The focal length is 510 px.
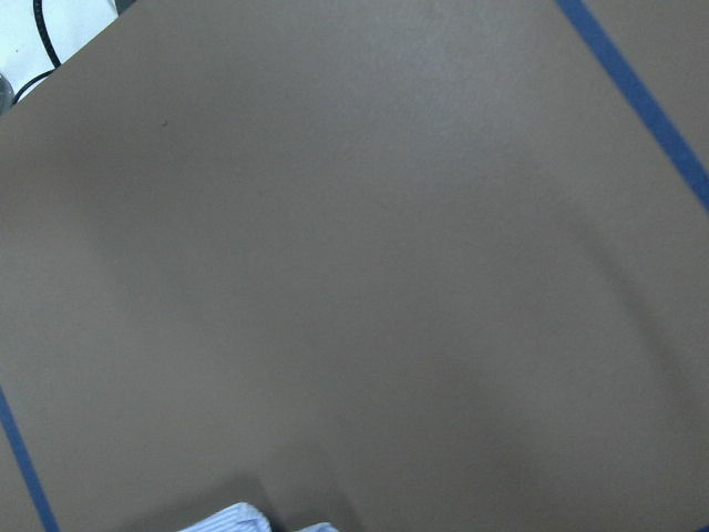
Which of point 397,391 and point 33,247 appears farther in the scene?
point 33,247

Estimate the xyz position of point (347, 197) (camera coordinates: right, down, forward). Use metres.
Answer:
(-0.005, -0.037, 0.287)

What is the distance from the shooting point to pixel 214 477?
28.0 centimetres

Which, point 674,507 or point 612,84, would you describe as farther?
point 612,84

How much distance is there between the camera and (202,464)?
0.928 feet

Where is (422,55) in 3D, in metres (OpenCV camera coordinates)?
(0.037, -0.117, 0.287)

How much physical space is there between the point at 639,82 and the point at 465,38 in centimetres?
9.2

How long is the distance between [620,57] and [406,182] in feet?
0.414

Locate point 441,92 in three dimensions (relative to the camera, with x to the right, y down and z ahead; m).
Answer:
(0.047, -0.095, 0.282)

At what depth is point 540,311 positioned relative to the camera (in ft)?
0.846

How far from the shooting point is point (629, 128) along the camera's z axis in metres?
0.258

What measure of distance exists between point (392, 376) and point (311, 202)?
10.7 centimetres

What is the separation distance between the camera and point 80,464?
304 mm

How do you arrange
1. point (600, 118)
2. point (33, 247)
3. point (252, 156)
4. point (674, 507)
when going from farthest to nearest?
point (33, 247)
point (252, 156)
point (600, 118)
point (674, 507)

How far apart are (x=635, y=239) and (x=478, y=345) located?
9.2 centimetres

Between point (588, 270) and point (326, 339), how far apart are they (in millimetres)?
139

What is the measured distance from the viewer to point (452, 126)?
0.279 m

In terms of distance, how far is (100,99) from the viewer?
1.102 ft

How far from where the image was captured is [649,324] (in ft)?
0.806

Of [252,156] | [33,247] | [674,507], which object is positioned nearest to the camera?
[674,507]

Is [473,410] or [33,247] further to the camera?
[33,247]

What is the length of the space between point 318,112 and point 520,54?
115 millimetres

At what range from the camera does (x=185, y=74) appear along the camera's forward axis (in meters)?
0.323
